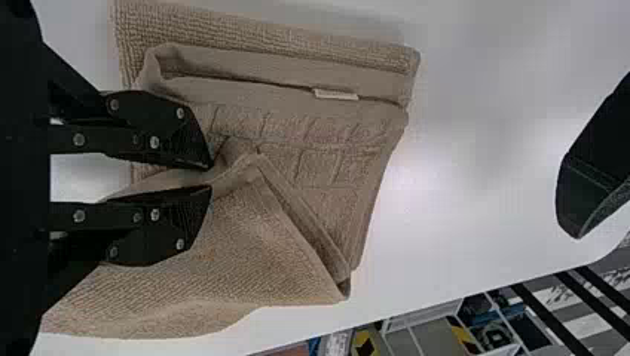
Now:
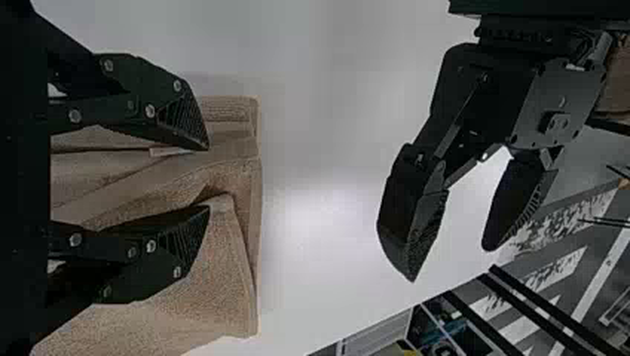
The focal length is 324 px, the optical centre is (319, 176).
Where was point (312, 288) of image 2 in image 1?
[419, 249]
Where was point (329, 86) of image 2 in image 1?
[490, 21]
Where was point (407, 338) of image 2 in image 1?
[458, 315]
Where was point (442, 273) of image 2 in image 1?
[550, 254]
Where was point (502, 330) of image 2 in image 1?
[567, 323]
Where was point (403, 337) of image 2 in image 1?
[453, 313]
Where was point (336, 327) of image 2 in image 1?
[431, 292]
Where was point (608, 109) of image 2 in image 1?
out of view
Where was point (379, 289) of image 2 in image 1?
[482, 261]
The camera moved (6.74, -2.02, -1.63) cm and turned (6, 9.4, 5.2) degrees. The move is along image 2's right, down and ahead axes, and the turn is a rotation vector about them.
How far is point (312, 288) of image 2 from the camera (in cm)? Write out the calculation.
In image 1: (419, 249)
Lens distortion: small
With the camera's turn undone = (419, 249) rotated by (-6, -9.4, -5.2) degrees = (373, 275)
Parallax in x = 373 − 312 = 61 px
Pixels from centre = 373 − 319 = 54 px
Depth = (focal length × move right − pixels from centre × move ahead) / parallax = (324 × 6.74 − 54 × (-1.63)) / 61 = (2183.76 − (-88.02)) / 61 = 2271.78 / 61 = 37.2 cm
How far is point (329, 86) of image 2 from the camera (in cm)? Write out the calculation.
In image 1: (490, 21)
Lens distortion: small
With the camera's turn undone = (490, 21) rotated by (-6, -9.4, -5.2) degrees = (410, 58)
Parallax in x = 410 − 329 = 81 px
Pixels from centre = 410 − 319 = 91 px
Depth = (focal length × move right − pixels from centre × move ahead) / parallax = (324 × 6.74 − 91 × (-1.63)) / 81 = (2183.76 − (-148.33)) / 81 = 2332.09 / 81 = 28.8 cm
